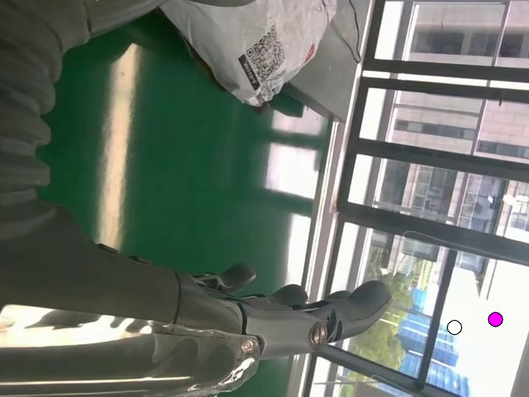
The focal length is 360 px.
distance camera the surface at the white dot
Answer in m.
I'd estimate 2.7 meters.

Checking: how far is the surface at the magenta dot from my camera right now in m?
I'd estimate 2.5 meters.

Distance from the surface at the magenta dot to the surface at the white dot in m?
Around 0.3 meters.

